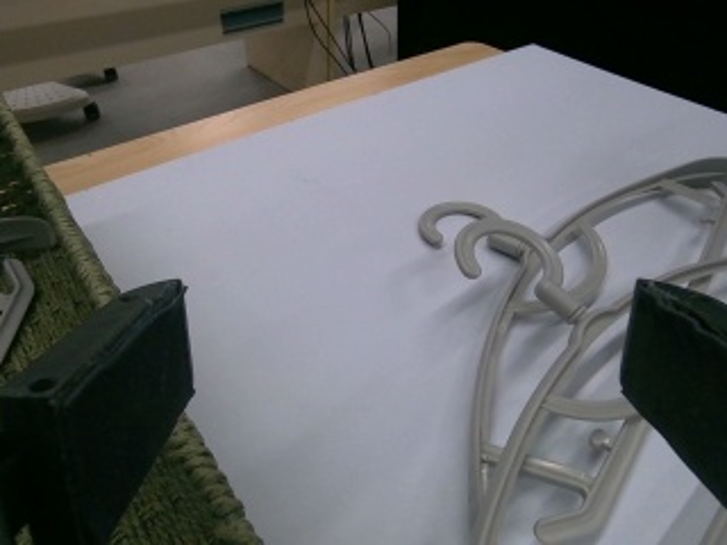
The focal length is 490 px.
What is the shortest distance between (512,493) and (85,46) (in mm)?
1438

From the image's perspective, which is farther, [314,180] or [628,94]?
[628,94]

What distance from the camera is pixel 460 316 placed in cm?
31.0

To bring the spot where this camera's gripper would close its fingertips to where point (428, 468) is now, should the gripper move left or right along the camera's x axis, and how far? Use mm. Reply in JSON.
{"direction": "right", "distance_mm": 23}

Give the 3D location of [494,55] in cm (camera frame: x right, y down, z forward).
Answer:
(17.7, -29.5, 67.1)

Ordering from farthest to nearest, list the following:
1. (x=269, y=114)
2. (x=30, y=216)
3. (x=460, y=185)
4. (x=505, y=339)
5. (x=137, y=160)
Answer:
(x=269, y=114)
(x=137, y=160)
(x=460, y=185)
(x=30, y=216)
(x=505, y=339)

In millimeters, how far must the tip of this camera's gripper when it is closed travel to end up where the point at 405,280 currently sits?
219

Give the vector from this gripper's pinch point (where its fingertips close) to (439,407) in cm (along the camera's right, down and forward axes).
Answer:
(3.3, 6.4, 14.8)

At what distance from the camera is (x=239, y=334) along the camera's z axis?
292mm

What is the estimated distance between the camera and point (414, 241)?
0.361 meters

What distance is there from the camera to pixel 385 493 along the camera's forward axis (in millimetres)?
228

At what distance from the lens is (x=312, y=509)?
0.221 metres

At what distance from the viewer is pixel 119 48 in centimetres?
128.3

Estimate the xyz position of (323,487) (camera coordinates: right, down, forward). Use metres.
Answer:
(-0.019, 0.100, 0.229)

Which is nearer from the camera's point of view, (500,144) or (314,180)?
(314,180)

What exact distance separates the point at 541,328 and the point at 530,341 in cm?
1.4

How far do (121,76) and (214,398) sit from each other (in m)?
2.114

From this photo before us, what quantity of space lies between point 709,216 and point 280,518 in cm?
38.6

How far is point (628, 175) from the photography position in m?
0.439

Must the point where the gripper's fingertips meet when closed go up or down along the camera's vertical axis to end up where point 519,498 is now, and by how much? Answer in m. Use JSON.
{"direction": "down", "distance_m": 0.097}

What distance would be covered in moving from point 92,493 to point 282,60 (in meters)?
2.029

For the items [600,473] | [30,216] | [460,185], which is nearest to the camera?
[600,473]

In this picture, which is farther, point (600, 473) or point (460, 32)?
point (460, 32)

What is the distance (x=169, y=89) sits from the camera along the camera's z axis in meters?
1.891

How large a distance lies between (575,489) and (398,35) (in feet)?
5.310

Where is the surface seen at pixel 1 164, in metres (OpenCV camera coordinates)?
(-0.227, -0.068, 0.302)

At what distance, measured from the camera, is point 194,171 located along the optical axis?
1.372 ft
